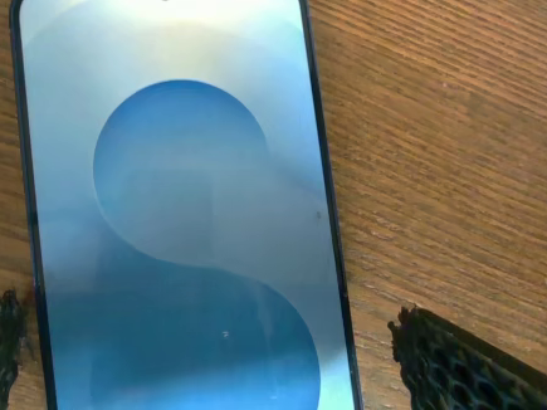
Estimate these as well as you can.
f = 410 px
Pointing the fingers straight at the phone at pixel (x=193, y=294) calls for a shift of 0.5 cm to the left and 0.2 cm up.
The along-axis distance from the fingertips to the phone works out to 0.9 cm.
